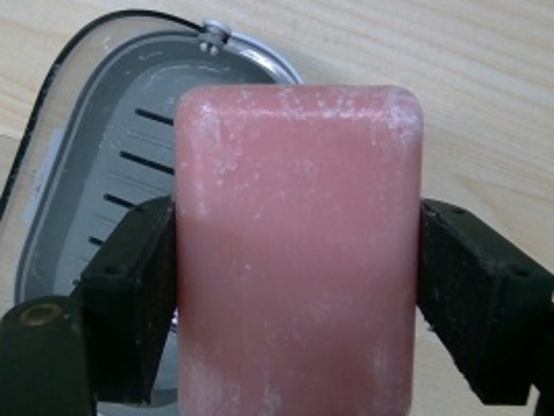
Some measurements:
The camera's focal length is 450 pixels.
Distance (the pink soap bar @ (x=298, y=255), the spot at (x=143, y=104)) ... 0.104m
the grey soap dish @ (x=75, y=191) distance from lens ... 0.157m
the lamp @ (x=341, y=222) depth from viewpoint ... no lamp in this image
